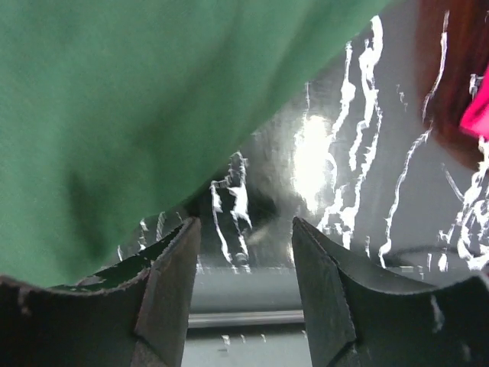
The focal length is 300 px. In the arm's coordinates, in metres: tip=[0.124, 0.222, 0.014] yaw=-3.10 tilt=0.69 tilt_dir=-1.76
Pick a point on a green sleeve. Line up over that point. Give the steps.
Green sleeve: at (130, 97)
Going straight down, the gripper lands at: (240, 220)
Error right in the image ~ -0.049 m
Error up in the image ~ 0.062 m
Image right, in the arm's axes = (cos(yaw), sin(yaw)) = (cos(-3.10), sin(-3.10)) = (-0.999, -0.042)
Image up, in the arm's axes = (-sin(yaw), cos(yaw)) = (0.042, -0.999)
Move = error right * image right + error up * image up = -0.049 * (-0.999, -0.042) + 0.062 * (0.042, -0.999) = (0.052, -0.060) m
New position = tip + move = (0.124, 0.222) + (0.052, -0.060) = (0.176, 0.162) m
Length of the move = sqrt(0.052**2 + (-0.060)**2) = 0.079 m
Already lined up (within 0.02 m)? 0.079 >= 0.02, so no
